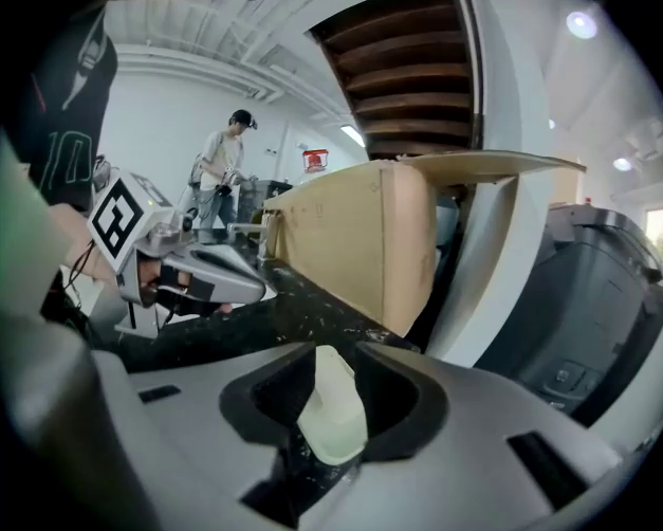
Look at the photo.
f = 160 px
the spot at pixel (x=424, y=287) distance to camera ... 42.9 cm.
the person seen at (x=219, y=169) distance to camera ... 109.5 cm.
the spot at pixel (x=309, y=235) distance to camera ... 39.1 cm.
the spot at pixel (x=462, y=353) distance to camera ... 36.2 cm.
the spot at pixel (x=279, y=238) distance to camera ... 52.9 cm.
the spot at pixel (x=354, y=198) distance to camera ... 26.4 cm.
